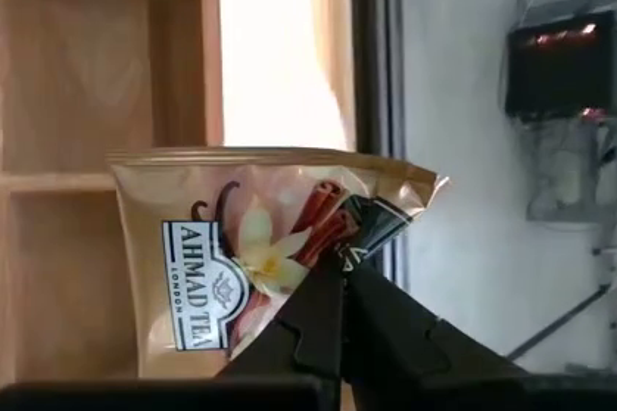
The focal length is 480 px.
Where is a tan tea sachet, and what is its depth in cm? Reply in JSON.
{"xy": [221, 268], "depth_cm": 10.6}
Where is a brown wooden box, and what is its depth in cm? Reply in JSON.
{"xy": [59, 106], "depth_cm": 17.1}
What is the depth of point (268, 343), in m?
0.067
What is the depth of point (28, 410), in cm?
3.5
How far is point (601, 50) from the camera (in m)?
2.117
